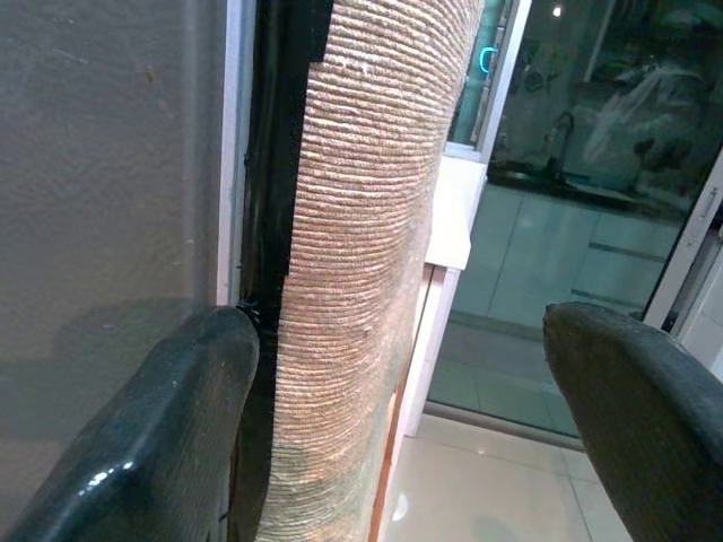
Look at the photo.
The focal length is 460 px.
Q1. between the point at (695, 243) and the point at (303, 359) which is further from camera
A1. The point at (695, 243)

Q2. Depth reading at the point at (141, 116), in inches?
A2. 3.6 inches

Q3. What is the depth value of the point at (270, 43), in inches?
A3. 3.6 inches

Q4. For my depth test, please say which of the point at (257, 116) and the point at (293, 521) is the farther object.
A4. The point at (293, 521)

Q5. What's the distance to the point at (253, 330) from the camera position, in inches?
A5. 3.7 inches

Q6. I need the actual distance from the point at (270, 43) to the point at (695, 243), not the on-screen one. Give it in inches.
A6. 49.5 inches

